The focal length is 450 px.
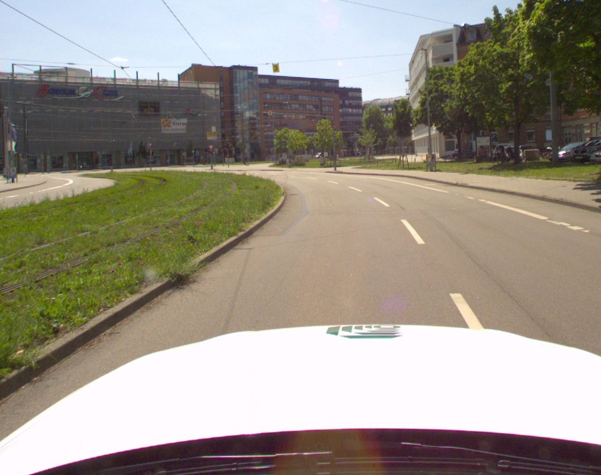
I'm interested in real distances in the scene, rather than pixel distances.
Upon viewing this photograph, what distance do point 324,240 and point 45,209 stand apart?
34.8ft

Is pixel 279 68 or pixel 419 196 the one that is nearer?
pixel 419 196

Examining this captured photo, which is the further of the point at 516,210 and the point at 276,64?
the point at 276,64

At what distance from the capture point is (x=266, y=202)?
13.8 metres

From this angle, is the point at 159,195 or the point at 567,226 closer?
the point at 567,226

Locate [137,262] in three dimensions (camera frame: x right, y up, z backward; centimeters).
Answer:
(-195, -26, -606)

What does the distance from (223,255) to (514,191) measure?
1266 cm

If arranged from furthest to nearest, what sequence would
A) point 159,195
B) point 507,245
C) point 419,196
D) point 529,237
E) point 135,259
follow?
point 159,195 > point 419,196 > point 529,237 > point 507,245 > point 135,259

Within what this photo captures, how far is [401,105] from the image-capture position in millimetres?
38008

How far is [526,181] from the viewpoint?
18.9m

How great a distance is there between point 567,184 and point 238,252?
46.7 ft

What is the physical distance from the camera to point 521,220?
9.90 meters

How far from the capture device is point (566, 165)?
23.2 m

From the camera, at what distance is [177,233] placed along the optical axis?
28.0ft

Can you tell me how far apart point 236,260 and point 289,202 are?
868 cm

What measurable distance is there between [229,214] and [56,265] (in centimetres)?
473

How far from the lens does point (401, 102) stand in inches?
1499

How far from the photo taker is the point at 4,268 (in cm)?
622

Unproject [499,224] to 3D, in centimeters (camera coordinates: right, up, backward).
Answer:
(433, 25, -943)

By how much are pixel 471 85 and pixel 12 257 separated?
26.7 m

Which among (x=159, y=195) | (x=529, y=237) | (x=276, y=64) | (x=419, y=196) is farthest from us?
(x=276, y=64)

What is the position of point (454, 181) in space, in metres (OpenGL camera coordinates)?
(8.05, 2.78, -22.52)

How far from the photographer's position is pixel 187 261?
19.6ft
